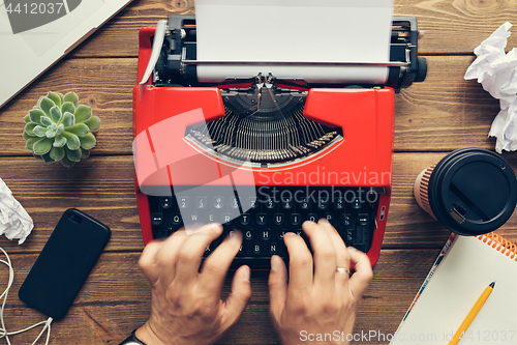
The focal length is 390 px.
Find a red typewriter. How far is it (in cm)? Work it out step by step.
Location: (264, 146)
Edges: (135, 138), (392, 154)
Size in the image = sqrt((392 - 135)**2 + (154 - 138)**2) = 257 px
True size ~ 29.2 cm
Distance from the camera = focal length * true size / size in the image = 390 * 29.2 / 257 = 44.3 cm
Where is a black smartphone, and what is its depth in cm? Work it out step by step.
Location: (64, 263)
Edges: (37, 309), (91, 218)
Size in the image = sqrt((91 - 37)**2 + (309 - 218)**2) = 106 px
True size ~ 14.2 cm
Distance from the camera = focal length * true size / size in the image = 390 * 14.2 / 106 = 52.2 cm
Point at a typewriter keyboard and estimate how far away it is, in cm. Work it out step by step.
Location: (268, 216)
Edges: (152, 218), (375, 216)
Size in the image = sqrt((375 - 152)**2 + (218 - 216)**2) = 223 px
True size ~ 26.7 cm
Distance from the camera = focal length * true size / size in the image = 390 * 26.7 / 223 = 46.7 cm
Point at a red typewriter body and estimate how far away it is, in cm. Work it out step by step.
Location: (320, 108)
Edges: (133, 128), (392, 151)
Size in the image = sqrt((392 - 133)**2 + (151 - 128)**2) = 260 px
True size ~ 28.8 cm
Distance from the camera = focal length * true size / size in the image = 390 * 28.8 / 260 = 43.2 cm
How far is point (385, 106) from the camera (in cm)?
43.1
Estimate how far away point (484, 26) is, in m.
0.53
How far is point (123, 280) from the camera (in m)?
0.53
